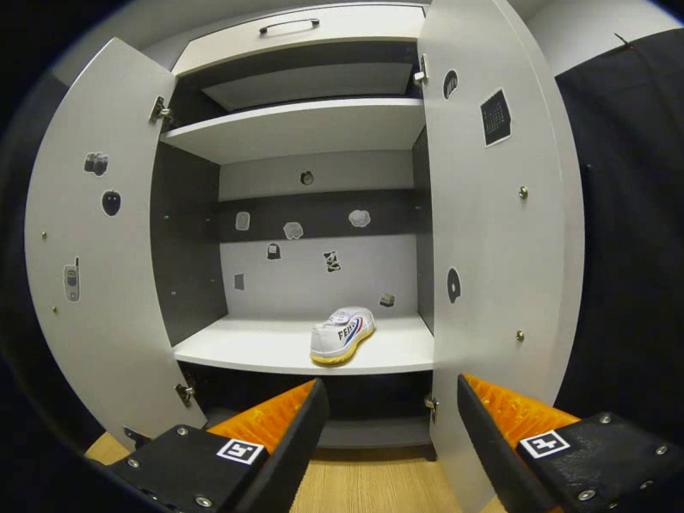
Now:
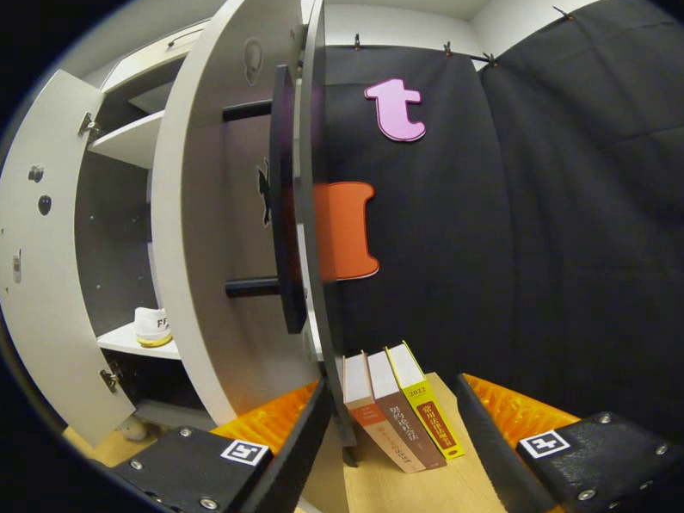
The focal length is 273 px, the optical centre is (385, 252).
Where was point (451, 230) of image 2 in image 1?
hidden
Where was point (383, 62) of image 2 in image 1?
hidden
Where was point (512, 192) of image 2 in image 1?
hidden
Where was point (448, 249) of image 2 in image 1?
hidden
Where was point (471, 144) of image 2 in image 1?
hidden
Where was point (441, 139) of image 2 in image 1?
hidden
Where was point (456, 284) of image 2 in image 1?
hidden
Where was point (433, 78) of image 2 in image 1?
hidden
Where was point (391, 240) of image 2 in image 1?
hidden
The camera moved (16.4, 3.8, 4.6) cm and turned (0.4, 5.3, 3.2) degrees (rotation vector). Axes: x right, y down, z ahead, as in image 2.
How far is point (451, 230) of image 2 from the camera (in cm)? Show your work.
In image 1: hidden, so can't triangulate
Depth ≈ 84.9 cm
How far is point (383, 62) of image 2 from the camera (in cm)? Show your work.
In image 1: hidden, so can't triangulate
Depth ≈ 79.9 cm
